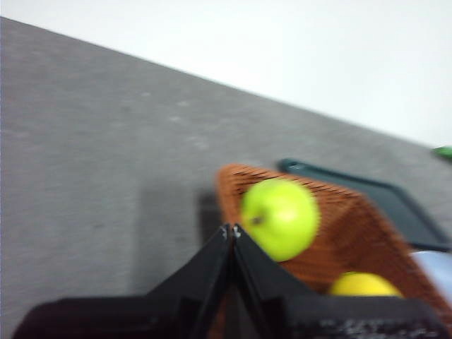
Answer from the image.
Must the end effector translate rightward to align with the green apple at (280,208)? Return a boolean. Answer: true
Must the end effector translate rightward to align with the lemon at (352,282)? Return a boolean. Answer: true
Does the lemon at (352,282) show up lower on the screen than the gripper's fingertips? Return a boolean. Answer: true
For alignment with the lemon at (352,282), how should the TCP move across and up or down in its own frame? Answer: right by 9.4 cm; down by 9.8 cm
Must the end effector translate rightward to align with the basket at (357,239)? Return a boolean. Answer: true
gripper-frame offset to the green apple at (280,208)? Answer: right by 4.0 cm; down by 5.0 cm; forward by 12.0 cm
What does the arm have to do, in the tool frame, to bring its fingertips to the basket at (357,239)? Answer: right by 13.8 cm; down by 12.4 cm; forward by 19.0 cm
